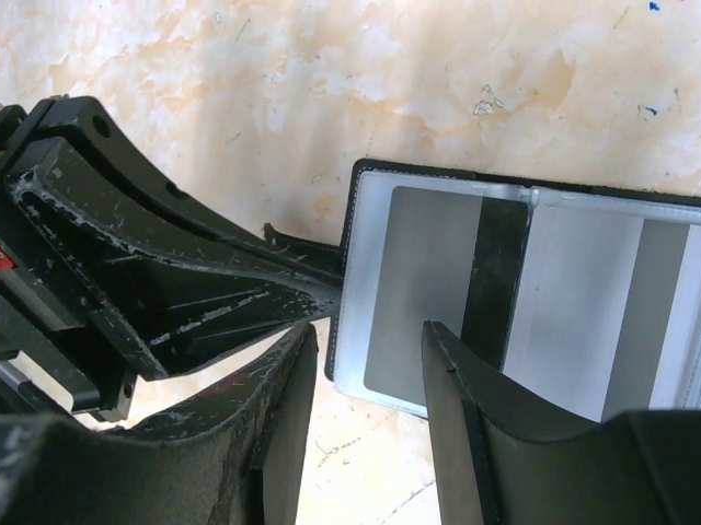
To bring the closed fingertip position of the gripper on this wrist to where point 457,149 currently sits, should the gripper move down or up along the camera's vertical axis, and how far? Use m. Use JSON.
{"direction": "up", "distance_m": 0.068}

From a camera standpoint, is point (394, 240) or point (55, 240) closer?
point (55, 240)

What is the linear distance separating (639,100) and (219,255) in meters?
0.156

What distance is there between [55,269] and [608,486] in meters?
0.156

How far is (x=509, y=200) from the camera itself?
6.70 inches

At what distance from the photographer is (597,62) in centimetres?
16.0

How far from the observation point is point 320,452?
23.7 centimetres

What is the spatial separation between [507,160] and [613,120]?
1.53 inches

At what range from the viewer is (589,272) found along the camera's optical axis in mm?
154

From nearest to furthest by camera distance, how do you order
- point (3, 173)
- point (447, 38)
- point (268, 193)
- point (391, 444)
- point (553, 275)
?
point (3, 173), point (553, 275), point (447, 38), point (391, 444), point (268, 193)

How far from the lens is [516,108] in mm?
177

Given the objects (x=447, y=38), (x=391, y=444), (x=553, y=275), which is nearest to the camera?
(x=553, y=275)

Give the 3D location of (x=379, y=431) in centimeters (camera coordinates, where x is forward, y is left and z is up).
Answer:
(21.7, -1.4, -7.8)

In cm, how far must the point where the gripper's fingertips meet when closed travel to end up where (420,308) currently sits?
4.7

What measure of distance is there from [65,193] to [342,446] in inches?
6.34

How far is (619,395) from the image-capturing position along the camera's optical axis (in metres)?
0.150

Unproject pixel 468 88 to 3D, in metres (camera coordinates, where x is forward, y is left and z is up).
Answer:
(0.187, -0.047, 0.070)

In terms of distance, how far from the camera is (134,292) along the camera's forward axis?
0.177 meters

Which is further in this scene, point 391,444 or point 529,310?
point 391,444

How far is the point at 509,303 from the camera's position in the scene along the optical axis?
170 millimetres

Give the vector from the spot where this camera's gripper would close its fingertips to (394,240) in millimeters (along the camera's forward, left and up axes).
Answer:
(49, -12, 31)

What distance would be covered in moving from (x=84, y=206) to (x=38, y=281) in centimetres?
2.5

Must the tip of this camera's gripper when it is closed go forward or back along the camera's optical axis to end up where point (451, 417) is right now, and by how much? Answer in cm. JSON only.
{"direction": "back", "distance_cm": 5.9}

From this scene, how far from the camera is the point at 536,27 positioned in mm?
171

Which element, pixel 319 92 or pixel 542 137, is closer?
pixel 542 137

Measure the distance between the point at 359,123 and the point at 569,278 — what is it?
0.115 meters

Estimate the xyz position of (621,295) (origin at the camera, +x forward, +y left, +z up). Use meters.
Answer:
(0.149, -0.089, -0.011)
